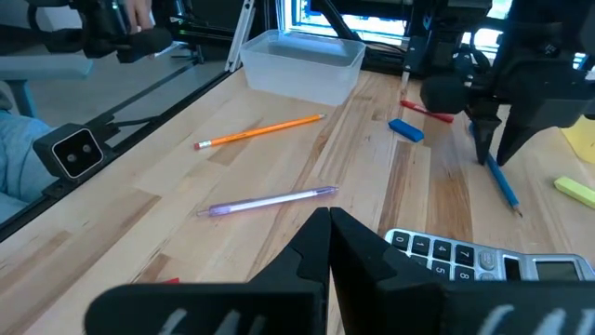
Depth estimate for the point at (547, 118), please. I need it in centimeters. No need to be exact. 27
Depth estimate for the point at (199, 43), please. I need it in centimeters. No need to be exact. 68
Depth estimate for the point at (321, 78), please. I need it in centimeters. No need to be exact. 45
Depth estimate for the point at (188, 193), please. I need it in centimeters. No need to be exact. 32
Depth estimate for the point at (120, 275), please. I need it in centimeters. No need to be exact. 25
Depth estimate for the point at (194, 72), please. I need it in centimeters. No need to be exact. 245
